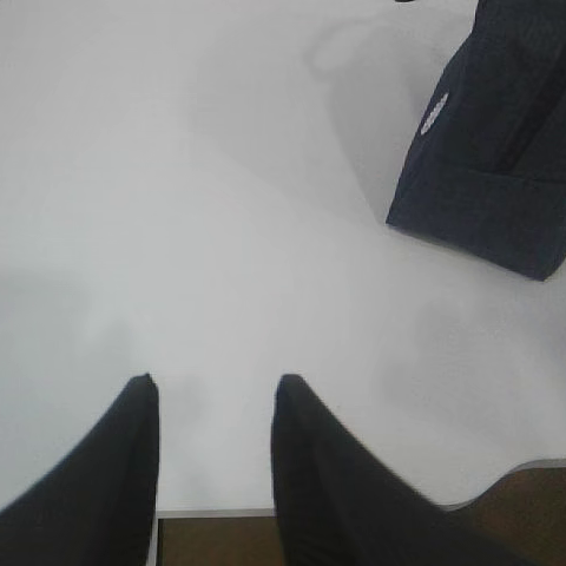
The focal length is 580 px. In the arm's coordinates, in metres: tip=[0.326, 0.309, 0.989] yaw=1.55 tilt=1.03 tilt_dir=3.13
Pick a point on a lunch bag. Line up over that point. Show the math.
Lunch bag: pixel (499, 142)
Where the gripper would land: below the image
Gap right in the image ≈ 0.132 m
Gap up in the image ≈ 0.171 m
Image right, in the arm's axes = (cos(yaw), sin(yaw)) = (cos(1.55), sin(1.55)) = (0.021, 1.000)
Image up, in the arm's axes = (-sin(yaw), cos(yaw)) = (-1.000, 0.021)
Move = gap right × image right + gap up × image up = 0.132 × (0.021, 1.000) + 0.171 × (-1.000, 0.021) = (-0.168, 0.136) m
New position = tip + move = (0.326, 0.309) + (-0.168, 0.136) = (0.158, 0.445) m
Distance to move = √((-0.168)² + 0.136²) = 0.216 m
Lined up before the move (within 0.02 m)? 0.216 ≥ 0.02, so no
